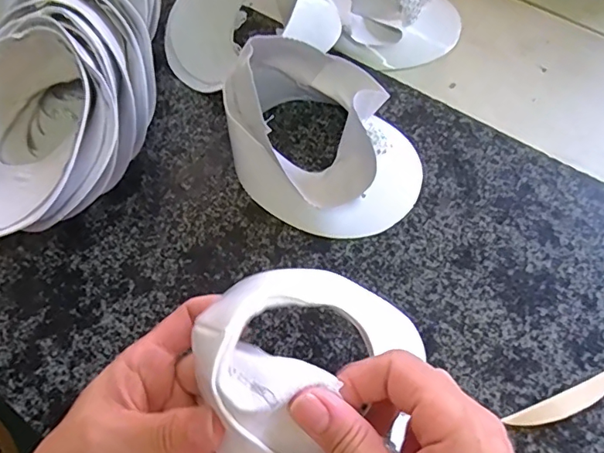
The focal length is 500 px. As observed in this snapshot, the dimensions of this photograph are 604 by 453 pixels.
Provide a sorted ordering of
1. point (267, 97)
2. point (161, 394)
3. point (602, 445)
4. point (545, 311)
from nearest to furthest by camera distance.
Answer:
point (161, 394)
point (602, 445)
point (545, 311)
point (267, 97)

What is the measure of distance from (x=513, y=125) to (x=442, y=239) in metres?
0.143

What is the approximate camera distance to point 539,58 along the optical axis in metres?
0.468

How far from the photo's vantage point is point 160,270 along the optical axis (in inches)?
14.52

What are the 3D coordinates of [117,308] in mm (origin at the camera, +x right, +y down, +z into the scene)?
(-133, 59, 358)

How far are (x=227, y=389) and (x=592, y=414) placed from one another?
240 millimetres

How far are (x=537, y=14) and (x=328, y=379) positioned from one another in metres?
0.453

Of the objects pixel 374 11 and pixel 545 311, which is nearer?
pixel 545 311

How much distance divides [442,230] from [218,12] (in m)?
0.281

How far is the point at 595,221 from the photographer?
0.365 m

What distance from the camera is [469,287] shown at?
1.144 feet

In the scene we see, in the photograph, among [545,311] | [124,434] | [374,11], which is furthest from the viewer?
[374,11]

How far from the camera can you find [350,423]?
20.6 centimetres

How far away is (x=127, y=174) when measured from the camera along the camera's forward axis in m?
0.404

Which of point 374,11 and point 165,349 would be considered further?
point 374,11

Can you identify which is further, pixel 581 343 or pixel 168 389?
pixel 581 343

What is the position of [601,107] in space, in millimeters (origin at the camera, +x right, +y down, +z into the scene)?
(262, -104, 435)

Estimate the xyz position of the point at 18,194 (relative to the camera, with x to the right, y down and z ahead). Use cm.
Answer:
(-18.1, -2.1, 31.9)

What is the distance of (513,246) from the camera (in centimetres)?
36.0

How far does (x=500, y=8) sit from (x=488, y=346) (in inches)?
13.90

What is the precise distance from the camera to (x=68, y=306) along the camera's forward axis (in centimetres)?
35.9

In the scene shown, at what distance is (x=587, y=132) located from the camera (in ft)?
1.395

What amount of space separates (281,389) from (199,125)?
11.05 inches
